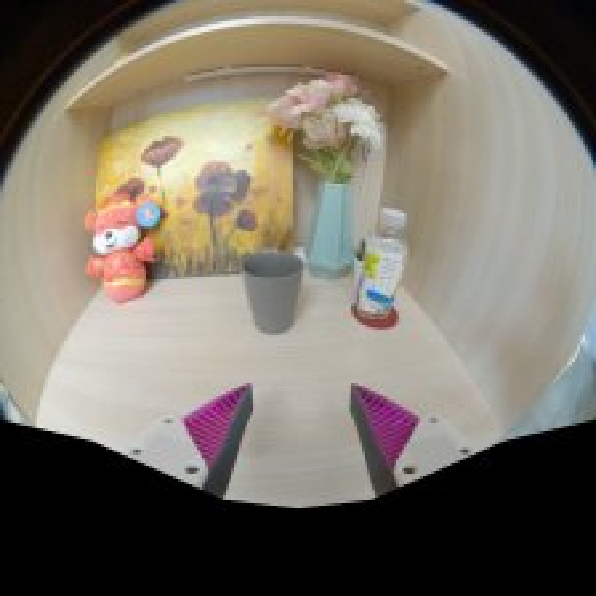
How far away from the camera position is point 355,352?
12.88 inches

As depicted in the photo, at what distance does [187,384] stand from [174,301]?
0.670 ft

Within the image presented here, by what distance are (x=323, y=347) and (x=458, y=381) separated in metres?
0.221

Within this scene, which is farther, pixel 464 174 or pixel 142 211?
pixel 142 211

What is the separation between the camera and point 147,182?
0.379m

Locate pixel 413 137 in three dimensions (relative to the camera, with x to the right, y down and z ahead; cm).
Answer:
(24.2, -33.7, 35.4)

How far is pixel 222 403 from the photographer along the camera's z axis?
0.122 meters

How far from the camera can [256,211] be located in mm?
447

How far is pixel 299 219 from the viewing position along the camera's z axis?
531 millimetres

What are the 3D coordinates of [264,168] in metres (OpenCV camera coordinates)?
(-0.068, -0.259, 0.416)

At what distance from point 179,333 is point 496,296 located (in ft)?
1.577

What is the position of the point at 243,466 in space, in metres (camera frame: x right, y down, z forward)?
(-0.055, 0.170, 0.181)

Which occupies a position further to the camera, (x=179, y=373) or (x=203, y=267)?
(x=203, y=267)

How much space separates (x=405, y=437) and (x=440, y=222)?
0.386 metres

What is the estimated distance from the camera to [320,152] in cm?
37.0

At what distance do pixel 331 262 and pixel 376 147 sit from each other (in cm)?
23.3

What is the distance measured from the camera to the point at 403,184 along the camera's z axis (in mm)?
437

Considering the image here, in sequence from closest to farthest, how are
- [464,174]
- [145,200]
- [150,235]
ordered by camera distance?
1. [464,174]
2. [145,200]
3. [150,235]

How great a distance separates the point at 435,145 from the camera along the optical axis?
0.983ft

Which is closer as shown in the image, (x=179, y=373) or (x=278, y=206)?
(x=179, y=373)

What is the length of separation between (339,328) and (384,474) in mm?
307

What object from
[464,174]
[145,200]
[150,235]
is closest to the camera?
[464,174]

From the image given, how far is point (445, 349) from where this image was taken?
0.327 meters
